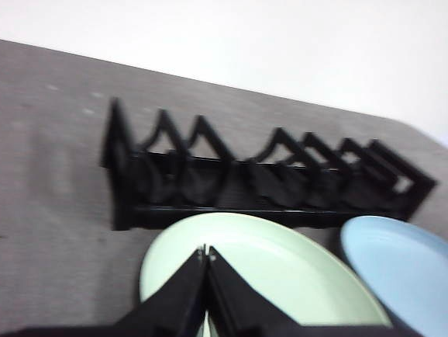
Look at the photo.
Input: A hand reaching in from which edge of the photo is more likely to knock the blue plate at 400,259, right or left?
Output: right
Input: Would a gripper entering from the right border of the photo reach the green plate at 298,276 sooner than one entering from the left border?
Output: yes
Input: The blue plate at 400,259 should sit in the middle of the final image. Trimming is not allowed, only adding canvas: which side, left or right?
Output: right
